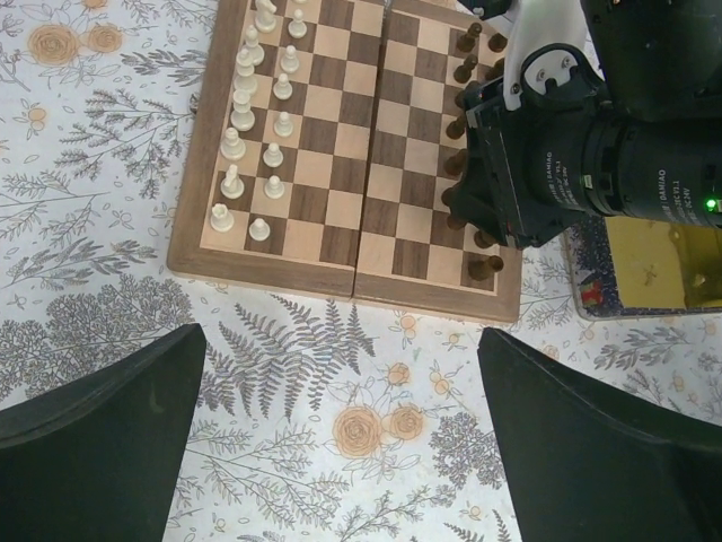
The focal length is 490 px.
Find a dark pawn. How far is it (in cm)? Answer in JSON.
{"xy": [483, 270], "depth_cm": 38.8}
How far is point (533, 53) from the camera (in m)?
0.250
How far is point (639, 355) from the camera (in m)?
0.448
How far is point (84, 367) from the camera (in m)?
0.360
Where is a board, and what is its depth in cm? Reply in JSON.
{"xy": [300, 262], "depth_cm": 38.1}
